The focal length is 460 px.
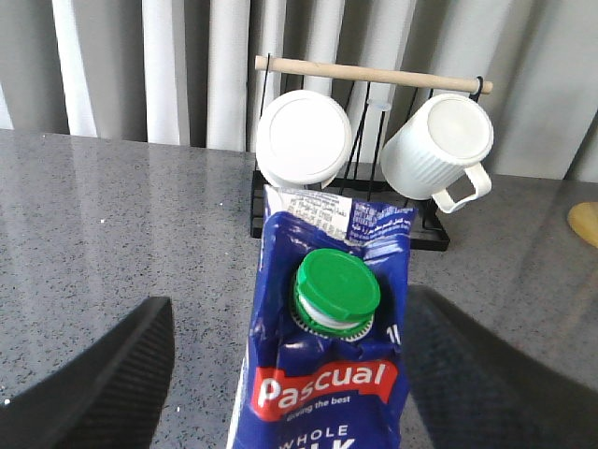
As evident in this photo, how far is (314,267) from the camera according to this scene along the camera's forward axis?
15.5 centimetres

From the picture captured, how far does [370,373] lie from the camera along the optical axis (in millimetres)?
161

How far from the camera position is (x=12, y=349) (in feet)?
1.12

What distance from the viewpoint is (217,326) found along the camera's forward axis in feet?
1.26

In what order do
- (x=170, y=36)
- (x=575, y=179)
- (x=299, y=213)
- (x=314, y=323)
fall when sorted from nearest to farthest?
(x=314, y=323), (x=299, y=213), (x=170, y=36), (x=575, y=179)

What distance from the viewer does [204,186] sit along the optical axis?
0.57m

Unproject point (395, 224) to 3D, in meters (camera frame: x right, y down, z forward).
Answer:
(0.038, 0.008, 0.181)

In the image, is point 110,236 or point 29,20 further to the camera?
point 29,20

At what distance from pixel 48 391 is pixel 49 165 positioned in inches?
22.42

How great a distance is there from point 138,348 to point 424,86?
43.2 centimetres

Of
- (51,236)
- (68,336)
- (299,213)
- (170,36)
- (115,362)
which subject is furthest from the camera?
(170,36)

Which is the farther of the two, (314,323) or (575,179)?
(575,179)

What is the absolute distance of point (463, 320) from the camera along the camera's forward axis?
0.309ft

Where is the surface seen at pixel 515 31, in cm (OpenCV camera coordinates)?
(28.3, -22.6, 60.7)

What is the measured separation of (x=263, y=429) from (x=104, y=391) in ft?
0.32

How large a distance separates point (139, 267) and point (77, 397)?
0.38m

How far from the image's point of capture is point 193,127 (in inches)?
25.59

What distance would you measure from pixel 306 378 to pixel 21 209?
0.45 metres

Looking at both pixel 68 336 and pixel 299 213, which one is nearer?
pixel 299 213

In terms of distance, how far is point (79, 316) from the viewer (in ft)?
1.23

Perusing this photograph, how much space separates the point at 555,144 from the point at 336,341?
0.64 metres

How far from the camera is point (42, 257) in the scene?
429mm

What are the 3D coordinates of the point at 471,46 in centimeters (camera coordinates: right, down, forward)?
(21.3, -19.6, 57.4)
